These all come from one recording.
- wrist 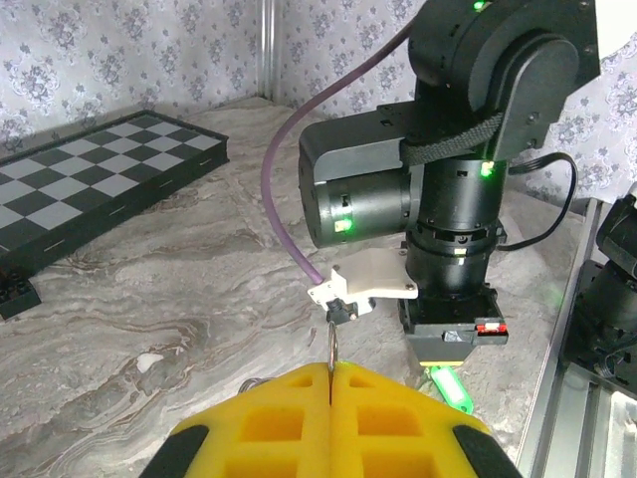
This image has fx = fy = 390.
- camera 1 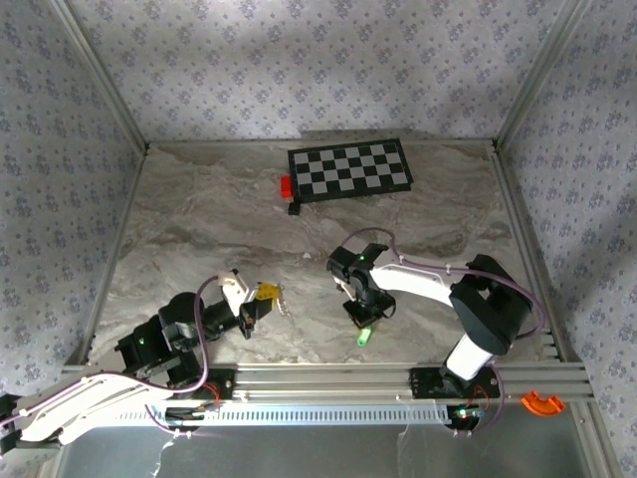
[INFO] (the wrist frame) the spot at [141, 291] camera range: 40.2cm
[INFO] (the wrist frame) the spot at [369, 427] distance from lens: 7.2cm
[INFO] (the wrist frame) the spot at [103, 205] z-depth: 44.6cm
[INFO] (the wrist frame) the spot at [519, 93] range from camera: 17.3cm
